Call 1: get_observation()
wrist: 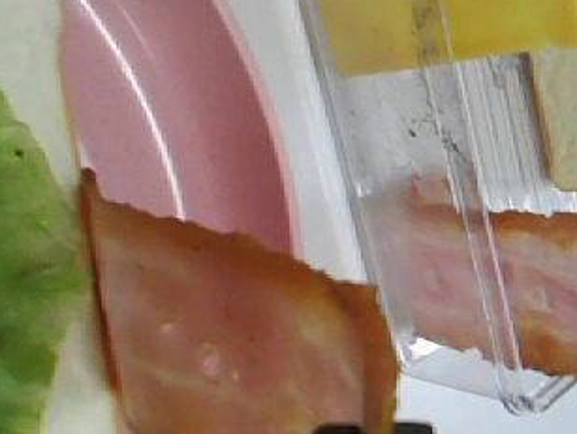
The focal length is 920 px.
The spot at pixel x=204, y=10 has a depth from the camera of 20.3 cm.
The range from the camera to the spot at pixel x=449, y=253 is 25.3 cm.
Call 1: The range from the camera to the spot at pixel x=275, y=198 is 21.6 cm.
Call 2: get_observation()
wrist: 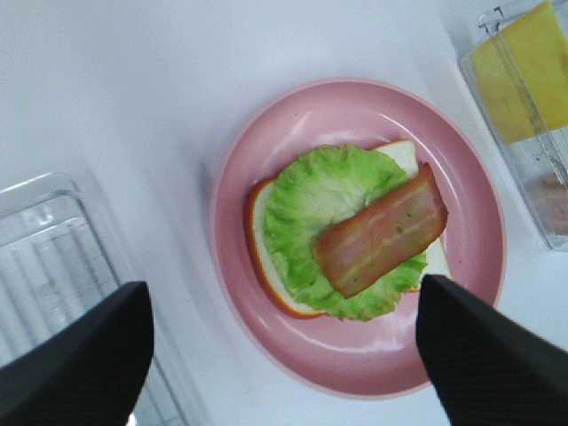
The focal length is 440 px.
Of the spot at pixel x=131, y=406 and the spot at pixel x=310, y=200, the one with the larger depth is the spot at pixel x=310, y=200.
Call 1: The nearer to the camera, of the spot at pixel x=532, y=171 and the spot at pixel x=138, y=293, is the spot at pixel x=138, y=293.
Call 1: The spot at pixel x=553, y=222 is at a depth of 22.2 cm.
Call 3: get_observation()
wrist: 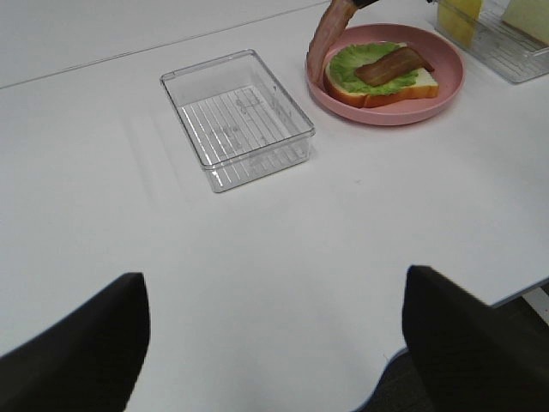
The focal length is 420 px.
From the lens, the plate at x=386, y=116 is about 51.5 cm away.
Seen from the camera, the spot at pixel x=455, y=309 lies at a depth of 9.2 cm.
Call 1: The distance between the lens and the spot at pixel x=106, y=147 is 21.0 cm.
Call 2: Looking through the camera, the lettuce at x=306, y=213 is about 28.3 cm away.
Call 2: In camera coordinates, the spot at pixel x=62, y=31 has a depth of 28.5 cm.
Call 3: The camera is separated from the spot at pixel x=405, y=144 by 51.2 cm.
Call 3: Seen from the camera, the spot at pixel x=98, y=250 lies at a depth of 43.2 cm.
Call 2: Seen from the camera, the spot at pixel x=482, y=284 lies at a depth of 31.4 cm.
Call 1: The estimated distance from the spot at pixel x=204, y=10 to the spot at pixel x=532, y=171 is 17.6 cm.
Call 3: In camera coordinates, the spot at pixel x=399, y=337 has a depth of 35.8 cm.
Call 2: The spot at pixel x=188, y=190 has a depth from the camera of 29.2 cm.
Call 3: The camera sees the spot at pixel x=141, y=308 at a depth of 11.3 cm.
